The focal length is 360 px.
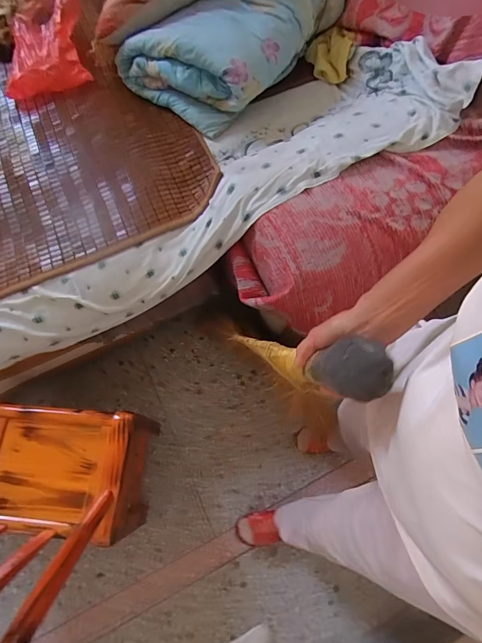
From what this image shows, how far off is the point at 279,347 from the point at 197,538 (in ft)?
2.337

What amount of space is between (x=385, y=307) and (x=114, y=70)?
1.169 meters

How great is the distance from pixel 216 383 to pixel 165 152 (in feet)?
2.369

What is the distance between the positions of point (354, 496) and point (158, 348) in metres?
0.830

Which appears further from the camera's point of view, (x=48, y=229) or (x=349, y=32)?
(x=349, y=32)

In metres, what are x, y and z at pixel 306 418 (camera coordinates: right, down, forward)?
(0.185, 0.275, 1.024)

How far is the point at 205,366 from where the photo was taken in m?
1.217

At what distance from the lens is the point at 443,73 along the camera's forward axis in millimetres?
858

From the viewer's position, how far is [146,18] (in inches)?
39.58

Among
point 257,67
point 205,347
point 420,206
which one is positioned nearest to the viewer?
point 420,206

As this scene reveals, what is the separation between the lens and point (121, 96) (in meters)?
1.066

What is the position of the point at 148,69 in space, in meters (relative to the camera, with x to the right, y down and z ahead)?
(-0.262, -0.708, 0.979)

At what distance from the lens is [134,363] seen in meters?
1.233

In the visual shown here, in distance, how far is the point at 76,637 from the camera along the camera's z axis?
38.33 inches

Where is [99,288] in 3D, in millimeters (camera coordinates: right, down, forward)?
(-346, -81, 863)

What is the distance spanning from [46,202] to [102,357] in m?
0.532

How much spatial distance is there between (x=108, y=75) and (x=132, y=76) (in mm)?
130

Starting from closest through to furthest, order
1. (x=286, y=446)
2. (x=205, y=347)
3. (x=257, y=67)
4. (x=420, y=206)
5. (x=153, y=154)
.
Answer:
(x=420, y=206) → (x=257, y=67) → (x=153, y=154) → (x=286, y=446) → (x=205, y=347)

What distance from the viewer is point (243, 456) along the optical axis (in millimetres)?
1122

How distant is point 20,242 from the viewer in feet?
2.954

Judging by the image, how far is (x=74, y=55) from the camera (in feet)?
3.467

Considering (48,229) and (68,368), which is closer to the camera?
(48,229)

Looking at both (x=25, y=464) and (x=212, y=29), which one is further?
(x=212, y=29)
